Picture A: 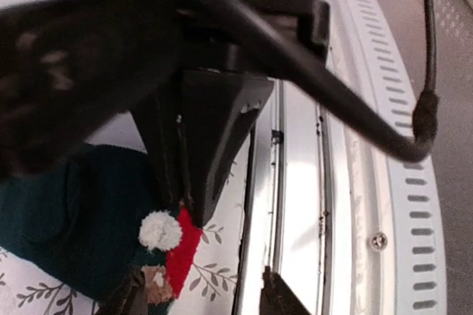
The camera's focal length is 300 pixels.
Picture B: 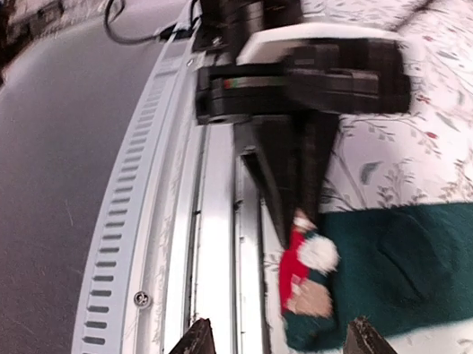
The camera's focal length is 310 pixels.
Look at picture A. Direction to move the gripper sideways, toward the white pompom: left.
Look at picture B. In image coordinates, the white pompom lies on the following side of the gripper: right.
